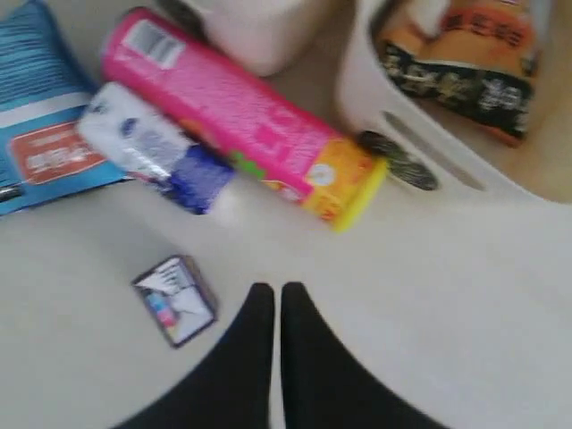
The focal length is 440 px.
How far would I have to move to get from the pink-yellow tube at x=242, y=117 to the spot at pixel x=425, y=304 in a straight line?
It's about 21.4 cm.
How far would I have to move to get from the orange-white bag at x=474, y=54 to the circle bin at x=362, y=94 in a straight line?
It's about 8.6 cm.
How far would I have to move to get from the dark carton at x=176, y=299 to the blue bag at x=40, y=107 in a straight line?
It's about 16.8 cm.
